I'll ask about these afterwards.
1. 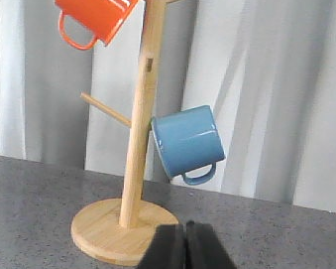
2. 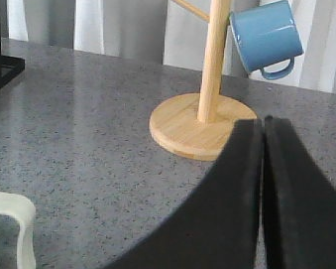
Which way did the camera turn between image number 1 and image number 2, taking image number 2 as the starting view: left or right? right
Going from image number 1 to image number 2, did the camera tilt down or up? down
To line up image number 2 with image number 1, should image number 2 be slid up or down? down
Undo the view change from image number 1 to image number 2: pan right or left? right
